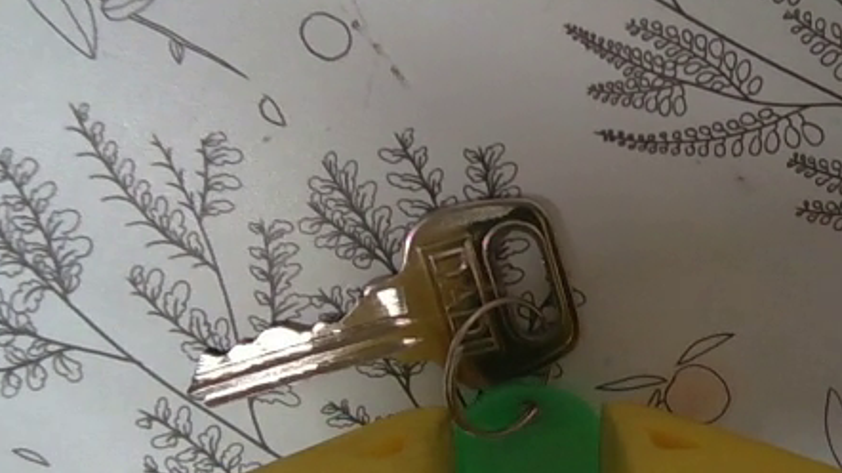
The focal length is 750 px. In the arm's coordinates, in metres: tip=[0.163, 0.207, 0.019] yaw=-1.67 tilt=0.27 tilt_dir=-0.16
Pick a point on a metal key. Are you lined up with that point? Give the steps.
Metal key: at (408, 313)
Going straight down, the gripper lands at: (526, 422)
Gap right in the image ≈ -0.015 m
Gap up in the image ≈ 0.014 m
Image right, in the arm's axes = (cos(yaw), sin(yaw)) = (cos(-1.67), sin(-1.67)) = (-0.099, -0.995)
Image up, in the arm's axes = (-sin(yaw), cos(yaw)) = (0.995, -0.099)
Move = gap right × image right + gap up × image up = -0.015 × (-0.099, -0.995) + 0.014 × (0.995, -0.099) = (0.015, 0.014) m
New position = tip + move = (0.163, 0.207) + (0.015, 0.014) = (0.178, 0.221) m
Distance to move = √(0.015² + 0.014²) = 0.021 m
Lined up (within 0.02 m)? 0.021 ≥ 0.02, so no
